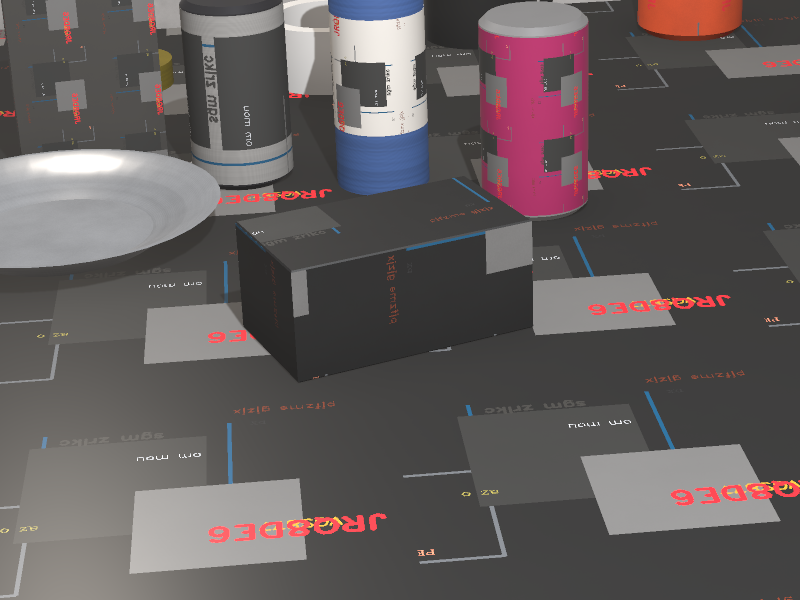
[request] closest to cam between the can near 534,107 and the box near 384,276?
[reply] box
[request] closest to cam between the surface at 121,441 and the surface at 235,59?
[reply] surface at 121,441
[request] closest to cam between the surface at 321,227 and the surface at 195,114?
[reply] surface at 321,227
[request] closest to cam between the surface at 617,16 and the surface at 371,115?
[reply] surface at 371,115
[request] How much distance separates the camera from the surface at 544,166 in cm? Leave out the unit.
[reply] 116.9
